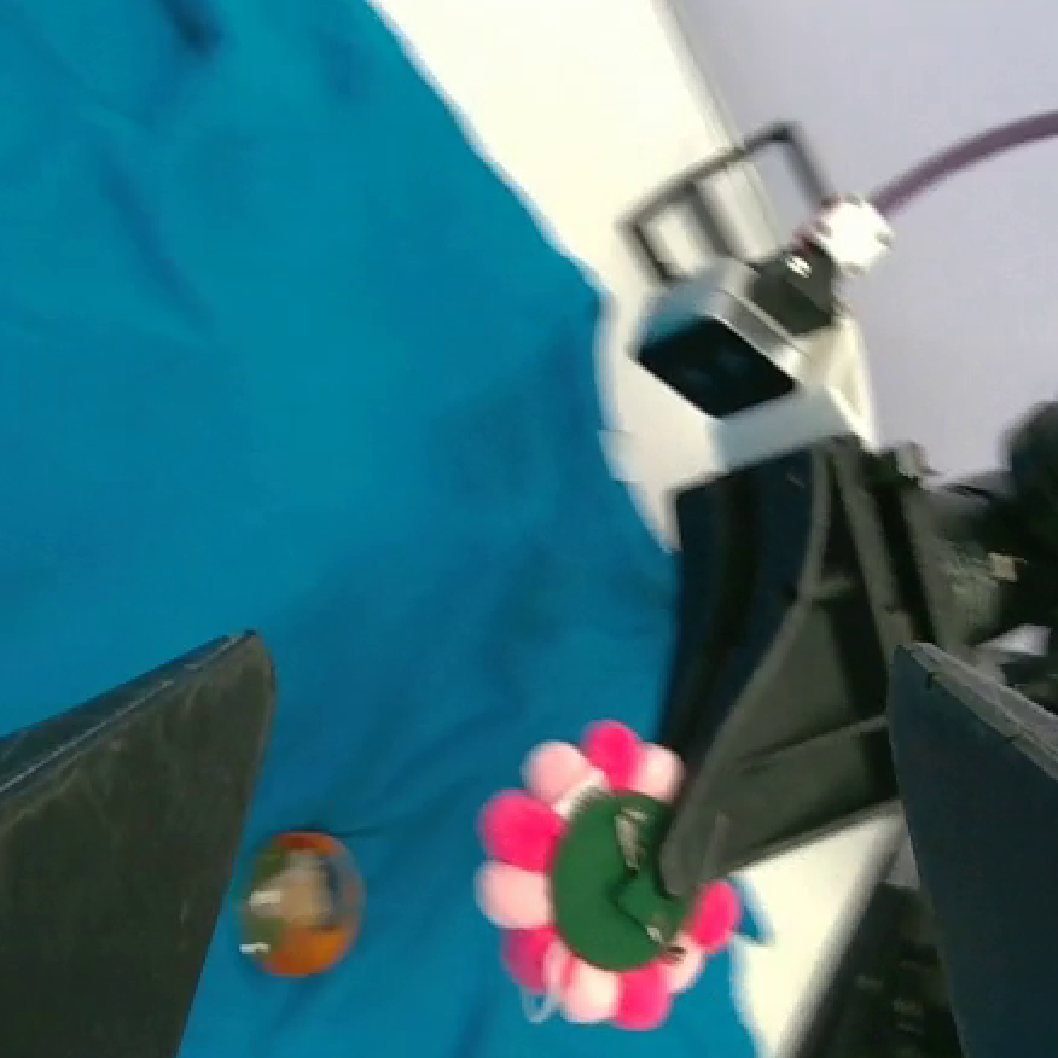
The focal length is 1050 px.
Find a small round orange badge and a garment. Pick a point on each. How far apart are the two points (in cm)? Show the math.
Small round orange badge: at (300, 909), depth ≈ 31.6 cm
Garment: at (95, 317), depth ≈ 31.0 cm
Gap in the image plane ≈ 18.8 cm
Depth gap = 31.6 - 31.0 = 0.6 cm
Total distance = √(gap in the image plane² + depth gap²) = √(18.8² + 0.6²) = 18.8 cm
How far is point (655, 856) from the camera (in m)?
0.248
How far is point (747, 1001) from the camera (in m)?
0.482
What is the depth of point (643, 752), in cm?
25.4
